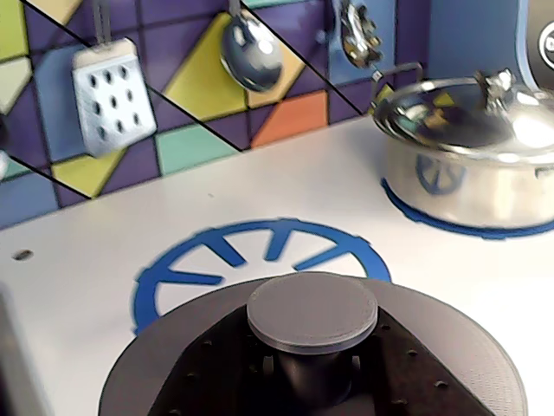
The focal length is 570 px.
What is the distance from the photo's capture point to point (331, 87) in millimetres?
373

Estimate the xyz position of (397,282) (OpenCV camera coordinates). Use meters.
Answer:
(0.039, 0.030, 0.221)

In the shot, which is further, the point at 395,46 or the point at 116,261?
the point at 395,46

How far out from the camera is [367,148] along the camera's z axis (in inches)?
13.70

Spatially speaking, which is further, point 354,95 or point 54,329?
point 354,95

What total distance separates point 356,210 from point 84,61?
0.494ft

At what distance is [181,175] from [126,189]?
3.2 cm

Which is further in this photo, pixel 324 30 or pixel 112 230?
pixel 324 30

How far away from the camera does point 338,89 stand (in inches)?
14.87

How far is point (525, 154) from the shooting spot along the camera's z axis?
0.23 meters

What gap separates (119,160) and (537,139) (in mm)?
212

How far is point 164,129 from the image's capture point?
1.038 ft

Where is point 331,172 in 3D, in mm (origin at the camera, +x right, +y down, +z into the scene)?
(19, -18, 318)

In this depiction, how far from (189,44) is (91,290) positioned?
147 millimetres

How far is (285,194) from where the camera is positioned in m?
0.30

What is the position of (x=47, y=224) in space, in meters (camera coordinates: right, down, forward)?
(-0.128, 0.010, 0.284)

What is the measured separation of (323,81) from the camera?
36.7 centimetres

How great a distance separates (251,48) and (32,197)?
138 millimetres

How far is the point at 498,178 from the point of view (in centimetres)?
23.3

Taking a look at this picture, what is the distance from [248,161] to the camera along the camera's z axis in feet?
1.12

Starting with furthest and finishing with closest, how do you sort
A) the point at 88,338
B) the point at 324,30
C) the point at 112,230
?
1. the point at 324,30
2. the point at 112,230
3. the point at 88,338

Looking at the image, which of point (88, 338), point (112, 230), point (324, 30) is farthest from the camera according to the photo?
point (324, 30)

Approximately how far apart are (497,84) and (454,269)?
9.5cm
